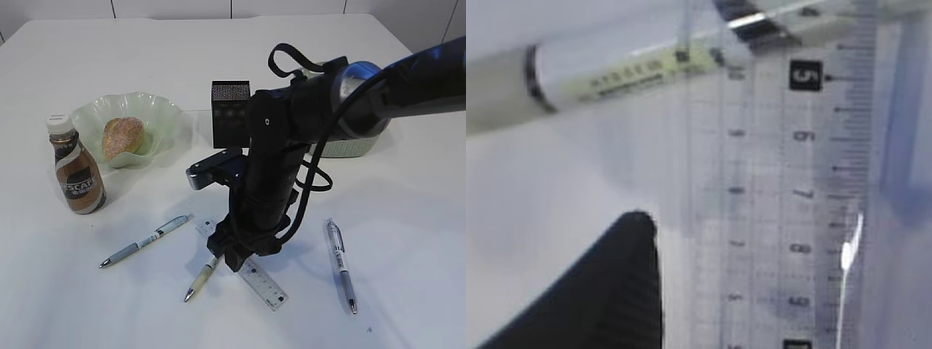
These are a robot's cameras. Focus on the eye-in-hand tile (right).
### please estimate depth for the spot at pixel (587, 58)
I'd estimate 4.9 in.

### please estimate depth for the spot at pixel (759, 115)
I'd estimate 4.9 in.

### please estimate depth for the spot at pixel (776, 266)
I'd estimate 5.3 in.

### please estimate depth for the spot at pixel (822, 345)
I'd estimate 5.5 in.

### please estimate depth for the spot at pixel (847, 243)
I'd estimate 5.2 in.

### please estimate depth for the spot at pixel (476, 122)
I'd estimate 5.3 in.

